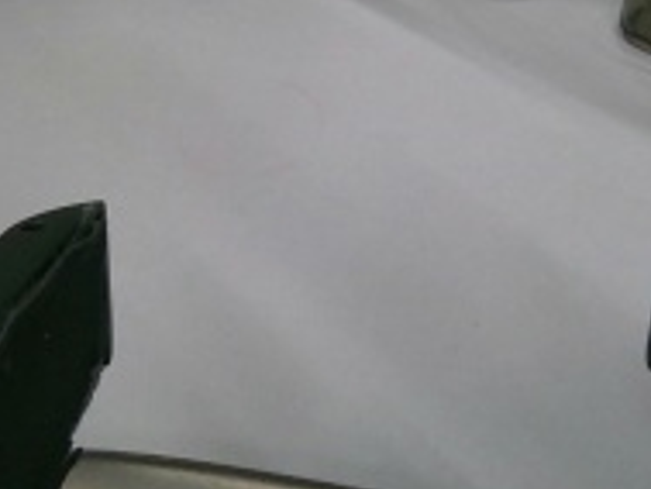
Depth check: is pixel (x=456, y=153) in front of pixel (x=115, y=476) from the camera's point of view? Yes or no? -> No
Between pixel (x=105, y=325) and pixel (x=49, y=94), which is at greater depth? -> Pixel (x=49, y=94)
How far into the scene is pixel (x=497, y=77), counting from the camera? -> 20.3cm
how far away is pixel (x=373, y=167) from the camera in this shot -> 18.6cm
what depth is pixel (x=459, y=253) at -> 16.7cm
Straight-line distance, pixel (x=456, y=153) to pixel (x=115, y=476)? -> 10.8cm
